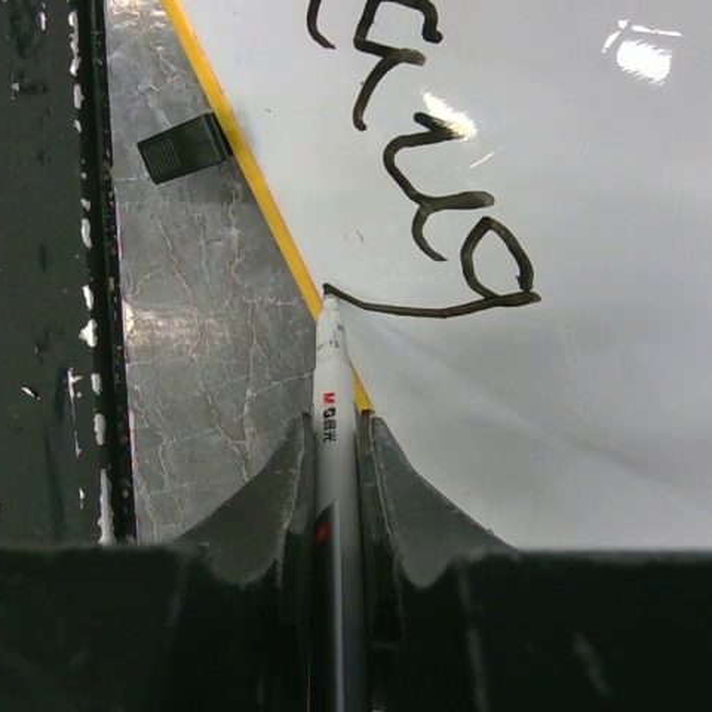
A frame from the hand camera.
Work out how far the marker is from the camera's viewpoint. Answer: The distance from the camera to the marker is 9.2 cm.
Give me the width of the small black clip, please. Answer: The small black clip has a width of 1.3 cm.
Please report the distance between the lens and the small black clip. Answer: The distance between the lens and the small black clip is 17.6 cm.
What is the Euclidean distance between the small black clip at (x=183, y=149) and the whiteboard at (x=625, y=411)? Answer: The real-world distance between the small black clip at (x=183, y=149) and the whiteboard at (x=625, y=411) is approximately 13.4 cm.
